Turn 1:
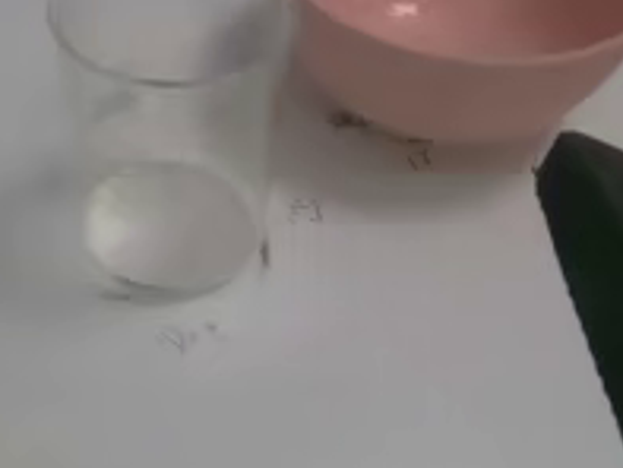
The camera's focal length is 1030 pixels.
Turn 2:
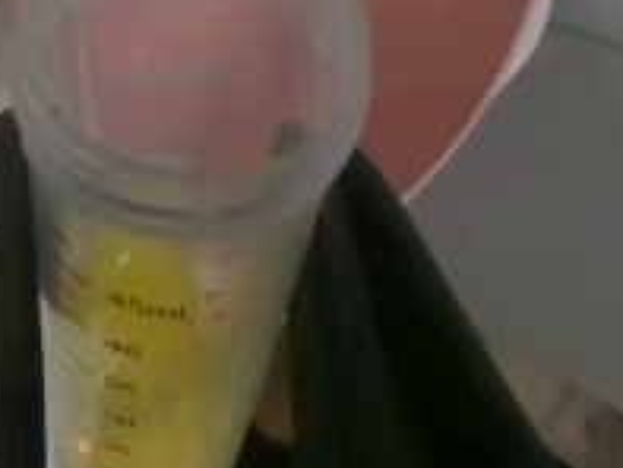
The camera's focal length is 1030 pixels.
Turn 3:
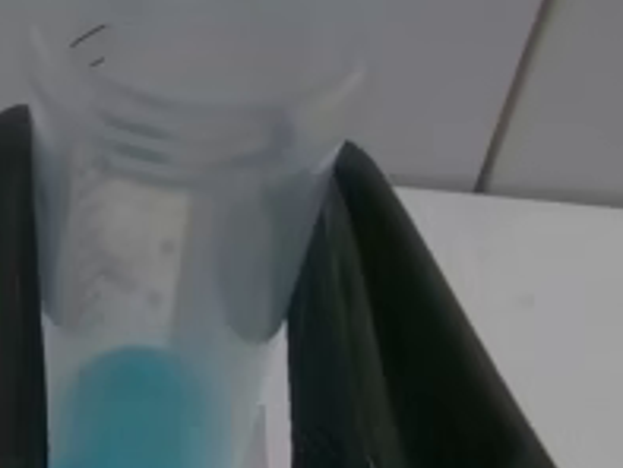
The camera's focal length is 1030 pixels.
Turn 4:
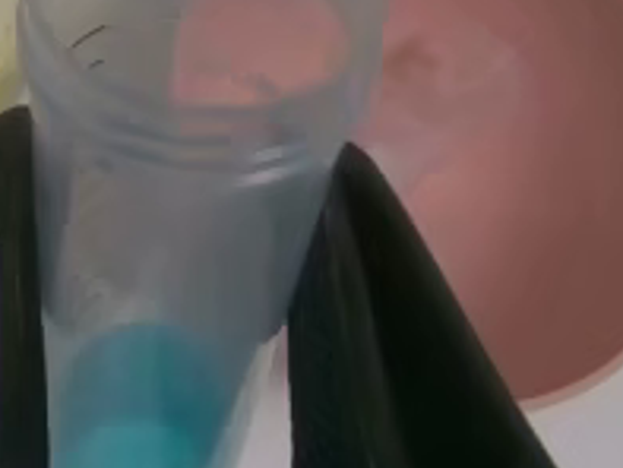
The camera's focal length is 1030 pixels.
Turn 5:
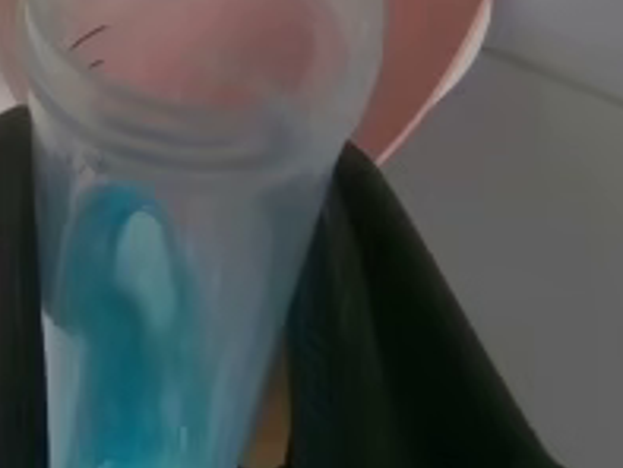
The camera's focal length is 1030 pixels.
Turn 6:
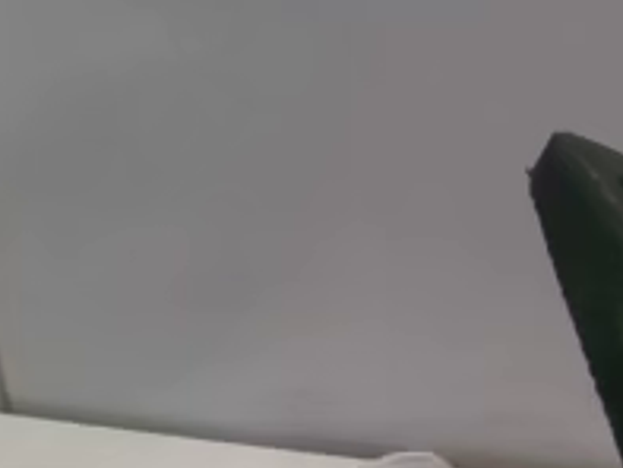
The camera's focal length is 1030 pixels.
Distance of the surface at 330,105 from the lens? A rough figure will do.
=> Close to 33 centimeters.
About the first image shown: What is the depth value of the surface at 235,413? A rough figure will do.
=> The depth is 35 centimeters.
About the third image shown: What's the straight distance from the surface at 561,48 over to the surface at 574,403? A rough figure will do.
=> Somewhere around 12 centimeters.
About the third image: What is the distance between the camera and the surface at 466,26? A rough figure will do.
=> 38 centimeters.
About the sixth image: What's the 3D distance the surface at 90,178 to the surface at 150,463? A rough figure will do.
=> About 13 centimeters apart.
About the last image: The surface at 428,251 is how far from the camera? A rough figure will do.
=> 36 centimeters, roughly.
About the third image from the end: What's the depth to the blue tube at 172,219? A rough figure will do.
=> 10 centimeters, roughly.
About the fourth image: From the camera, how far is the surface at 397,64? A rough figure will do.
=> I'd say 34 centimeters.
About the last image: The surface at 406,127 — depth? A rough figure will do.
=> Roughly 33 centimeters from the viewpoint.
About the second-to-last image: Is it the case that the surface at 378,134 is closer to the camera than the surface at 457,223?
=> Yes.
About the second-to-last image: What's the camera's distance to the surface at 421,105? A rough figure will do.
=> The camera is 30 centimeters from the surface at 421,105.
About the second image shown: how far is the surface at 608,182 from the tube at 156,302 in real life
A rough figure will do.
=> They're about 43 centimeters apart.
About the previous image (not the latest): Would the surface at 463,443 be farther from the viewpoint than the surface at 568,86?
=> No.
